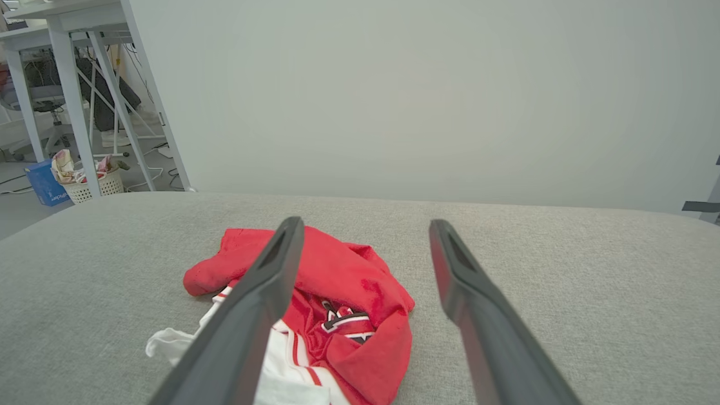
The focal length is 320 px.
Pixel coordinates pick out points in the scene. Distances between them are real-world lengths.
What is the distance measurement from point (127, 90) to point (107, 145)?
1.391 ft

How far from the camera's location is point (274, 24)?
1.984 feet

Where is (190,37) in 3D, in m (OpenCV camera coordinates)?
(-0.368, -0.358, 0.667)

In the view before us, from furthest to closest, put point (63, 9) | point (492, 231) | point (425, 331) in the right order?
point (63, 9), point (492, 231), point (425, 331)

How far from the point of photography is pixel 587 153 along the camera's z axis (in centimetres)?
56.7

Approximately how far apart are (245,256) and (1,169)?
2.934 meters

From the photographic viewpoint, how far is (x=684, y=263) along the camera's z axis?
1.044 feet

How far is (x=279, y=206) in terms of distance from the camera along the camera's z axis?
48.3cm

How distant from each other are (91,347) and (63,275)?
15.3 cm

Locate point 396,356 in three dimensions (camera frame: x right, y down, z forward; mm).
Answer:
(23, 98, 202)

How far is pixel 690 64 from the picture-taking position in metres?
0.467

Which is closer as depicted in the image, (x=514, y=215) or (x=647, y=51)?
(x=514, y=215)

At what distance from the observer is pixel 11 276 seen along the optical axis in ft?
1.197

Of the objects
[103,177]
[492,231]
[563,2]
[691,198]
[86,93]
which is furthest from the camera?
[86,93]

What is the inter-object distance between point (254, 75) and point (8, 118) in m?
2.993

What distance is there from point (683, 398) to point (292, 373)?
25.4 centimetres

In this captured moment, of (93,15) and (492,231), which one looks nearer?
(492,231)

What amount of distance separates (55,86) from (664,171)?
300.1 centimetres

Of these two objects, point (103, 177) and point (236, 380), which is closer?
point (236, 380)

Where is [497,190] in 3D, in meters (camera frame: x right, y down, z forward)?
(0.276, -0.024, 0.641)

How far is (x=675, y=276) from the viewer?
30.2 centimetres

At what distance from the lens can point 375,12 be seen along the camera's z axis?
0.549 m

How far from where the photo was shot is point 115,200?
57.6 centimetres
